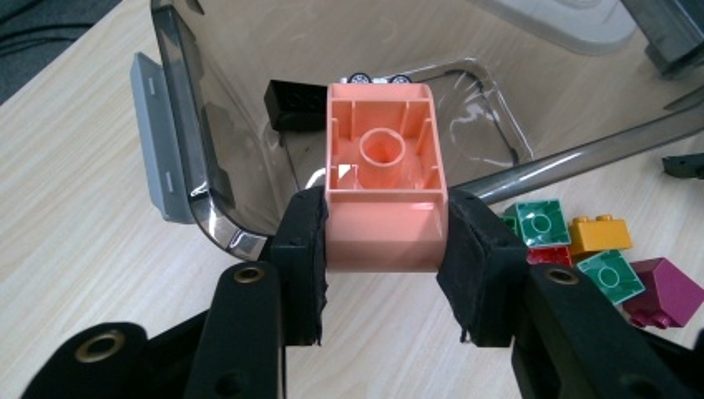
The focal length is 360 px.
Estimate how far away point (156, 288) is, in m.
0.253
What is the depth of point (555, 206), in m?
0.249
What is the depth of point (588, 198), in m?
0.271
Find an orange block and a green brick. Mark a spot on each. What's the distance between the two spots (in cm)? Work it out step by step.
Orange block: at (600, 235), depth ≈ 23.1 cm
Green brick: at (606, 268), depth ≈ 23.5 cm
Difference in the image plane ≈ 2.3 cm
Depth difference = 23.5 - 23.1 = 0.4 cm
Distance = sqrt(difference in the image plane^2 + depth difference^2) = sqrt(2.3^2 + 0.4^2) = 2.3 cm
